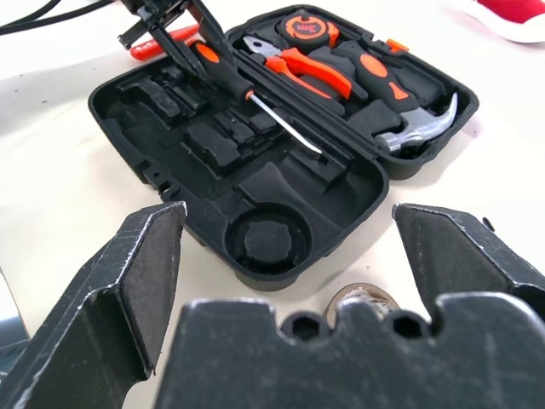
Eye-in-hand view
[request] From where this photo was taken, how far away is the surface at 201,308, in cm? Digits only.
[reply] 5.2
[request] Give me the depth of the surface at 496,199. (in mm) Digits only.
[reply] 266
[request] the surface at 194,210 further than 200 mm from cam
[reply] yes
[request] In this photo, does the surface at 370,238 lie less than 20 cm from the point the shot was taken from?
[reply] no
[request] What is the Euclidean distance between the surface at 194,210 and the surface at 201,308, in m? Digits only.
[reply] 0.189
